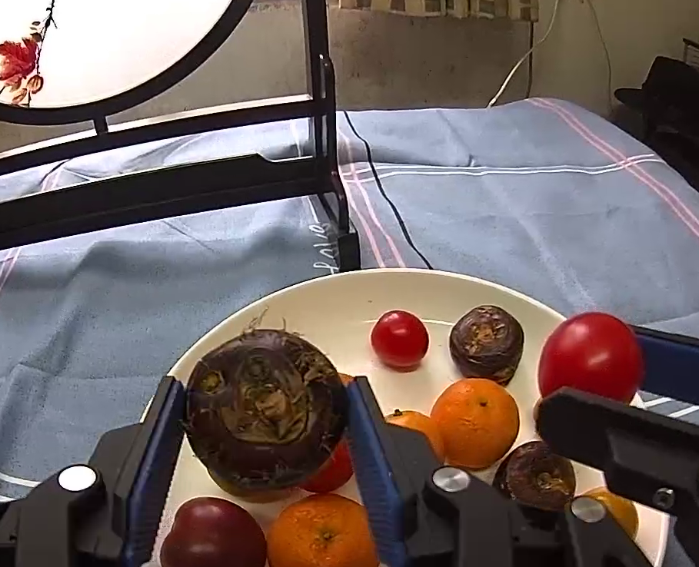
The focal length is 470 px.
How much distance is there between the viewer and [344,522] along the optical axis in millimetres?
160

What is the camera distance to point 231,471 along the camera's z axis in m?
0.101

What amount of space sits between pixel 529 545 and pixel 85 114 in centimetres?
35.4

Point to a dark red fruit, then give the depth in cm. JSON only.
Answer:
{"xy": [212, 545], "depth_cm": 14.8}

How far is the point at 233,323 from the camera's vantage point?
253 mm

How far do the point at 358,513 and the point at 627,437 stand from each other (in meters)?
0.112

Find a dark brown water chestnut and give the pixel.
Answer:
(264,406)

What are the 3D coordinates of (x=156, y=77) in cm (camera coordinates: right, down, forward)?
(-13.3, -14.9, 29.5)

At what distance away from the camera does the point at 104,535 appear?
6.2cm

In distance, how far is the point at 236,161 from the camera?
35.5cm

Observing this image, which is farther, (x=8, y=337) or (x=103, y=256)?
(x=103, y=256)

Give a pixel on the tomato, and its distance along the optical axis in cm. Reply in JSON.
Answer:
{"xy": [589, 356], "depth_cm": 10.1}

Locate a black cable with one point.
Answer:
[385, 197]

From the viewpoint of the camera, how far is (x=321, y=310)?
0.908 feet

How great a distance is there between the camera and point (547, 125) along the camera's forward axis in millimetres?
579

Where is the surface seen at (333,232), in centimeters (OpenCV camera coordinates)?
(-1.2, -3.9, 35.9)

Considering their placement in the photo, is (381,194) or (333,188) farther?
(381,194)

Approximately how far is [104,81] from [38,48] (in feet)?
0.184

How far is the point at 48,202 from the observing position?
32.1cm

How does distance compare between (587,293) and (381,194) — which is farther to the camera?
(381,194)

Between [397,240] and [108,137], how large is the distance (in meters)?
0.238
